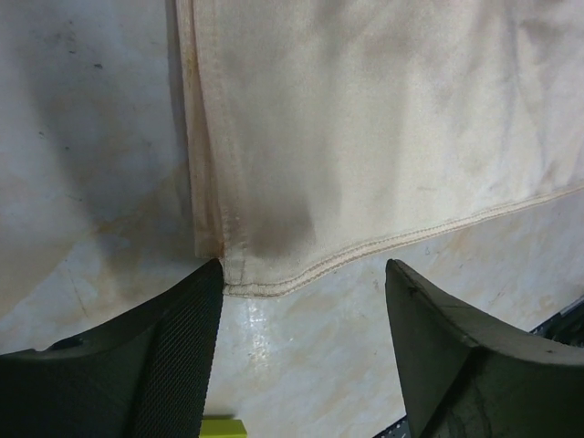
Query: Compute the distance along the gripper's forward axis from the finger tips to the cloth near (x=396, y=119). Use millimetres. Number only.
Result: 61
Query: So is the cloth near (x=396, y=119) left of the fingers, or right of them?
Result: right
